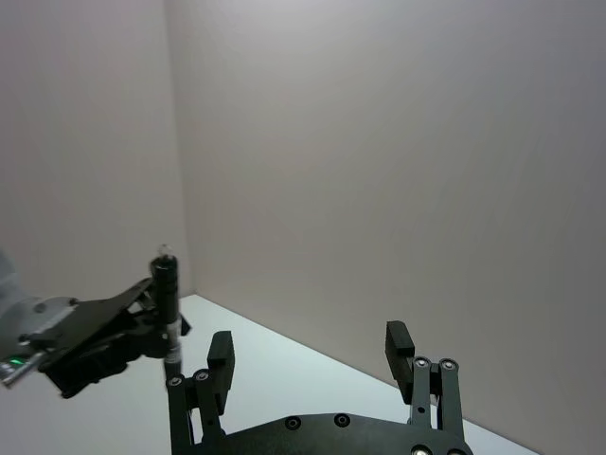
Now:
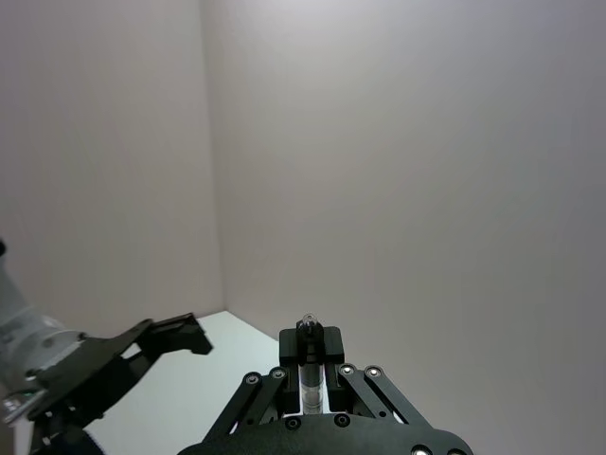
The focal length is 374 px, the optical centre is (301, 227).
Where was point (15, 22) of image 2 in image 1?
out of view
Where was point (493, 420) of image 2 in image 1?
[459, 372]
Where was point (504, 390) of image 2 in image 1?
[469, 343]
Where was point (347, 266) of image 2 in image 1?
[321, 240]
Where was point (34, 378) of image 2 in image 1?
[28, 343]
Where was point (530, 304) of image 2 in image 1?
[492, 263]
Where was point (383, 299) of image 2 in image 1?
[355, 268]
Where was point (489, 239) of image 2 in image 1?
[455, 205]
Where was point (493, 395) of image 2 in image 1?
[459, 349]
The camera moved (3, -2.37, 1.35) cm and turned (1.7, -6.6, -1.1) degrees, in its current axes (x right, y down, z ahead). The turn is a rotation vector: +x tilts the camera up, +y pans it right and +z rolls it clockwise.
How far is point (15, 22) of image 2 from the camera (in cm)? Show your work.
Match in image 1: out of view, so can't triangulate
Depth by eye ≈ 65.3 cm
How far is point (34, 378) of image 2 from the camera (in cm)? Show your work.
Match in image 1: (28, 343)
Lens distortion: small
Without the rotation = (28, 343) rotated by (-1.7, 6.6, 1.1) degrees = (85, 342)
Disparity in x = 85 - 34 = 51 px
Pixels from centre = 85 - 301 = -216 px
Depth = (focal length × move right - pixels from centre × move ahead) / disparity = (374 × 3 - (-216) × 1.35) / 51 = (1122 - (-291.6)) / 51 = 1413.6 / 51 = 27.7 cm
